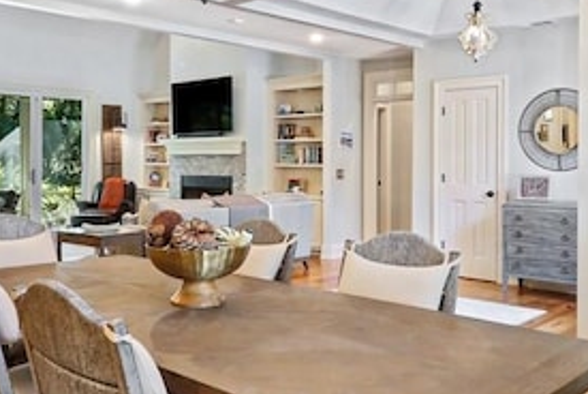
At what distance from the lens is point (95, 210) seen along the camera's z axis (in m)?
9.35

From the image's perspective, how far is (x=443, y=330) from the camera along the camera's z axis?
1.82m

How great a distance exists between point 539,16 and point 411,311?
5.01 m

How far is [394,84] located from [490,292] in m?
3.36

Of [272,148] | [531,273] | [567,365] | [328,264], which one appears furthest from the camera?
[272,148]

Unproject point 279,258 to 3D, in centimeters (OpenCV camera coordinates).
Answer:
(-7, 25, 266)

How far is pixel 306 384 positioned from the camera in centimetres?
138

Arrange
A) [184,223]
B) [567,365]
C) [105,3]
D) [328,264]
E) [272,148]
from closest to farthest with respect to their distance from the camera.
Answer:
[567,365] → [184,223] → [105,3] → [328,264] → [272,148]

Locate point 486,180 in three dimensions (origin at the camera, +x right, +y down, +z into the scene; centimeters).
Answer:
(197, -17, 680)

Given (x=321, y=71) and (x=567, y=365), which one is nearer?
(x=567, y=365)

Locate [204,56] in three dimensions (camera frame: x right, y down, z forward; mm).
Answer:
(-1348, -2082, 9488)

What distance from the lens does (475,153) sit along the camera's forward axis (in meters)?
6.86

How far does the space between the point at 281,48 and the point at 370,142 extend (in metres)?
1.98

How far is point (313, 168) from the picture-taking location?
8.72 metres

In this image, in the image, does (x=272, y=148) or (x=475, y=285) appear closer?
(x=475, y=285)

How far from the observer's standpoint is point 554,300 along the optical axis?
5.90 meters

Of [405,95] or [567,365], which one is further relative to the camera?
[405,95]

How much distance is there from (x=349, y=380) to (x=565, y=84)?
228 inches

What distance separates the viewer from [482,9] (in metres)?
5.78

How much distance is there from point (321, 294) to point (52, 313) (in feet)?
3.71

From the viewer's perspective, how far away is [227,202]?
6600mm

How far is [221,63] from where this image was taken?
30.4 feet

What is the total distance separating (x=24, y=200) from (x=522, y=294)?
22.9ft
